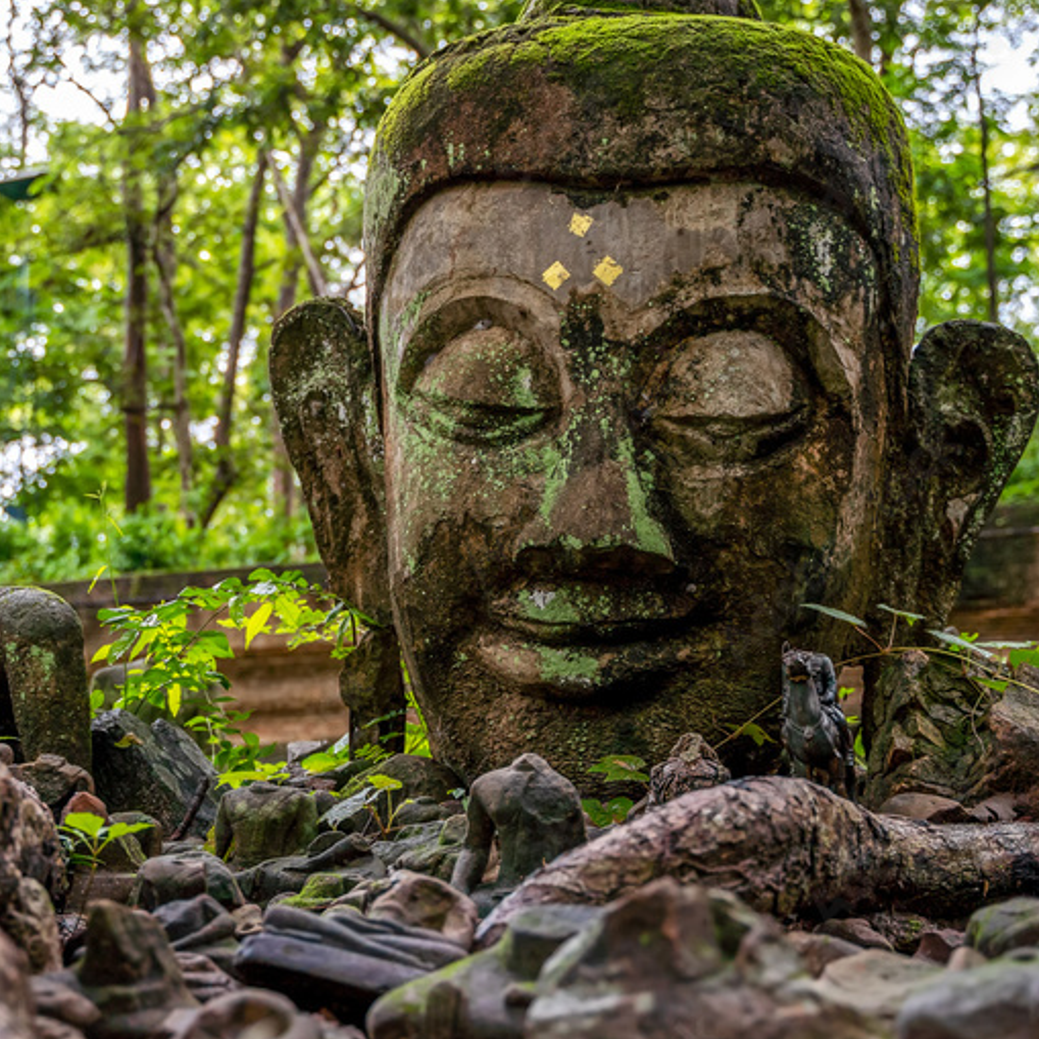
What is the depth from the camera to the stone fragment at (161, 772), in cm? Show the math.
Edges: (170, 721), (171, 835)
Physical size parallel to the image plane ≈ 26.9 cm
Size in pixels = √((171 − 170)² + (835 − 721)²) = 114 px
Focal length ≈ 1490 px
Distance = focal length × physical size ÷ size in pixels = 1490 × 26.9 ÷ 114 = 351.6 cm
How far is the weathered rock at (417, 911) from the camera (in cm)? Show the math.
Edges: (370, 903), (473, 937)
Physical size parallel to the image plane ≈ 17.0 cm
Size in pixels = √((473 − 370)² + (937 − 903)²) = 108 px
Distance = focal length × physical size ÷ size in pixels = 1490 × 17.0 ÷ 108 = 234.5 cm
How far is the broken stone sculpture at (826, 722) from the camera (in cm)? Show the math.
Edges: (790, 648), (833, 790)
Physical size parallel to the image plane ≈ 27.6 cm
Size in pixels = √((833 − 790)² + (790 − 648)²) = 148 px
Distance = focal length × physical size ÷ size in pixels = 1490 × 27.6 ÷ 148 = 277.9 cm
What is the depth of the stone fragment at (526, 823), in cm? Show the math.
Edges: (518, 757), (518, 883)
Physical size parallel to the image plane ≈ 21.6 cm
Size in pixels = 883 − 757 = 126 px
Distance = focal length × physical size ÷ size in pixels = 1490 × 21.6 ÷ 126 = 255.4 cm
